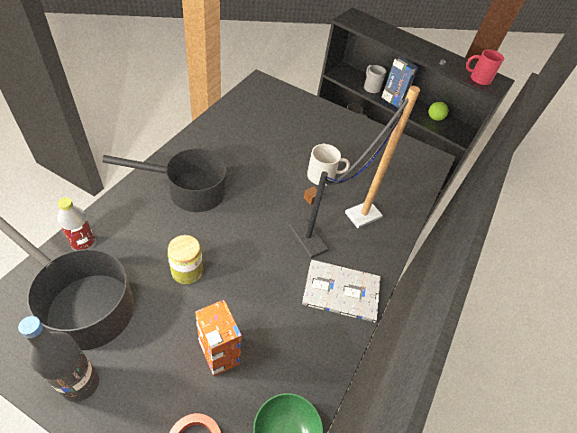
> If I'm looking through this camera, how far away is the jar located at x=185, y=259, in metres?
0.990
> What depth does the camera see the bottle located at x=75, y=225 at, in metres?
1.014
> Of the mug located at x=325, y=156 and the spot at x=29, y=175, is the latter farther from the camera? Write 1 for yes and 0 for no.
1
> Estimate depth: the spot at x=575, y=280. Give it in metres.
2.300
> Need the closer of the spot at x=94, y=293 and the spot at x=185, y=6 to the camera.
spot at x=94, y=293
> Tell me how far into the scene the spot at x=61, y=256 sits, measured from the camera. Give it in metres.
0.961
